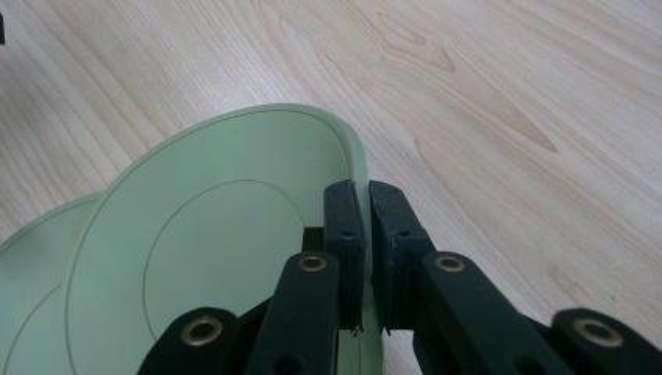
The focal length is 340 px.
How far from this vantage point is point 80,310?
13.8cm

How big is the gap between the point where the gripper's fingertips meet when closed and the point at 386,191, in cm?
1.3

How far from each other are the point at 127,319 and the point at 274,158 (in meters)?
0.089

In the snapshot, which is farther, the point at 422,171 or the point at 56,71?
the point at 56,71

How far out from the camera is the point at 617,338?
5.3 cm

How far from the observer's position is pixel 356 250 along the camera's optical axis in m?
0.077

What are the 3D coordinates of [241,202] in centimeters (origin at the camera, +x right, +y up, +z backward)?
(-4.0, -0.7, -15.3)

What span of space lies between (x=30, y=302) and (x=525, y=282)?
0.229m

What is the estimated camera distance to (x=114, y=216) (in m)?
0.163

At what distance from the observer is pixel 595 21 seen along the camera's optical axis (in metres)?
0.207

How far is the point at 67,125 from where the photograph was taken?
0.196m

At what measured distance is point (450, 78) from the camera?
0.197 meters

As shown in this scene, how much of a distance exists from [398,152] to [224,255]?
104 millimetres

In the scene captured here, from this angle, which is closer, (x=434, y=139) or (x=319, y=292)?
(x=319, y=292)

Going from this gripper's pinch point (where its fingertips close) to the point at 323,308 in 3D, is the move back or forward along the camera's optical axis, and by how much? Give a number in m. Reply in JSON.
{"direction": "back", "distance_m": 0.053}

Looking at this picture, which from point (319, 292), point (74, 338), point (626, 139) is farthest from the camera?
point (626, 139)

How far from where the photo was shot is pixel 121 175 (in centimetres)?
16.9

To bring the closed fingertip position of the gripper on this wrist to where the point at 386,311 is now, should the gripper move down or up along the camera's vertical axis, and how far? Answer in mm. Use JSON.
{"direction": "down", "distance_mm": 23}

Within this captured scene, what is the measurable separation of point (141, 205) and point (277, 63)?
110 millimetres

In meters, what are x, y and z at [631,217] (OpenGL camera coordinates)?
(0.151, -0.015, -0.169)

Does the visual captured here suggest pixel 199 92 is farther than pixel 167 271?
Yes

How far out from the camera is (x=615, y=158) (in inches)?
7.04

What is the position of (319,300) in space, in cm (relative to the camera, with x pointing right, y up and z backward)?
(-0.2, -2.1, -6.1)

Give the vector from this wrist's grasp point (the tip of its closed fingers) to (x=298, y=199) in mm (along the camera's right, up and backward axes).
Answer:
(-22, 1, -31)

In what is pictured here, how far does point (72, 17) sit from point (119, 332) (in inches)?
8.22

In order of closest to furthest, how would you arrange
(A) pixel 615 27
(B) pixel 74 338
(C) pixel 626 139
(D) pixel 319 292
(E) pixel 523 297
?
1. (D) pixel 319 292
2. (B) pixel 74 338
3. (E) pixel 523 297
4. (C) pixel 626 139
5. (A) pixel 615 27

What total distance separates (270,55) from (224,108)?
0.044 meters
